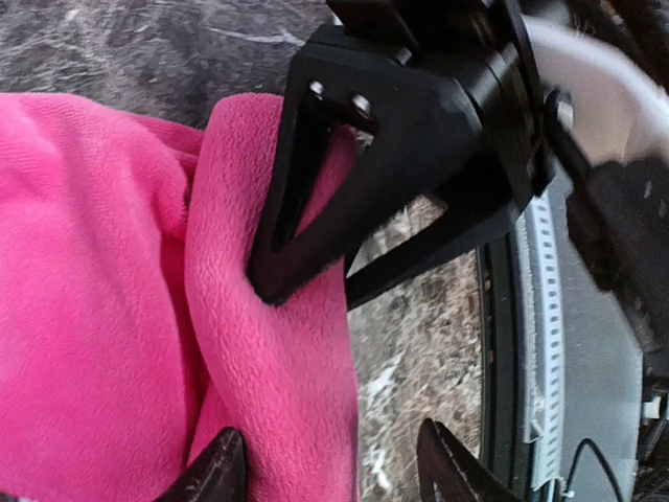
Laterally, the pink cloth at (142, 345) lies away from the gripper tips by 64 mm left.
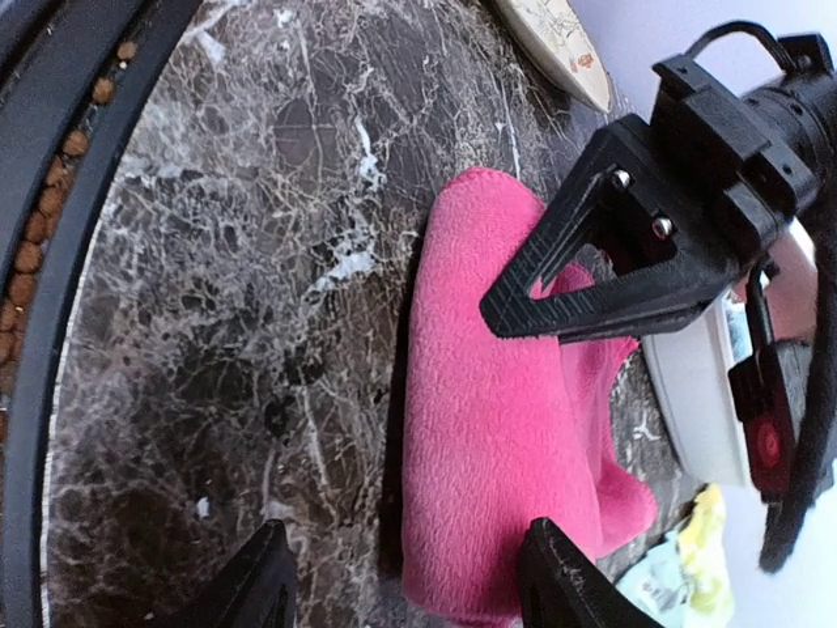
Laterally, the pink towel at (510, 441) lies away from the gripper tips by 28 mm right.
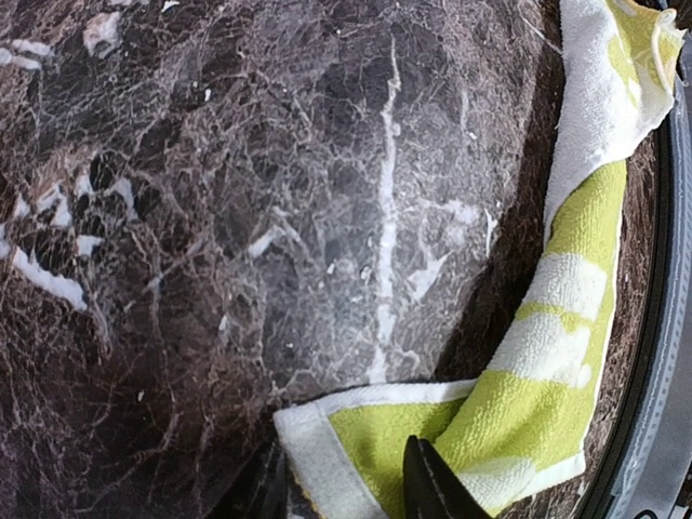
Laterally, the towel at (508, 429) lies away from the gripper tips by 56 mm right.
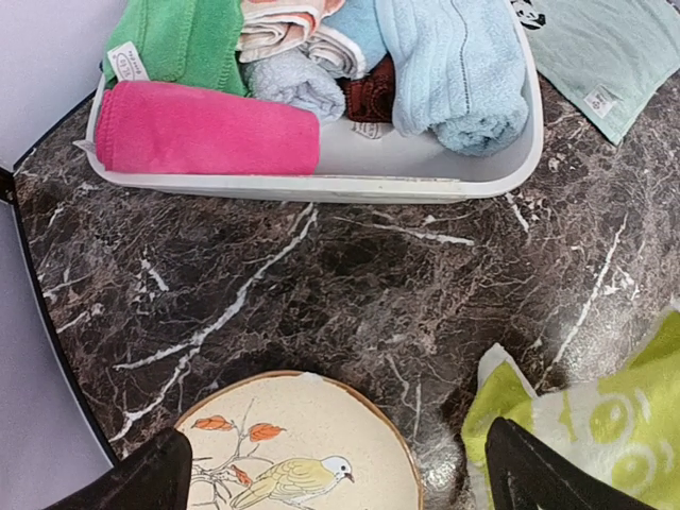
Laterally, the bird plate at (282, 440) lies away from the gripper tips by 40 mm left.
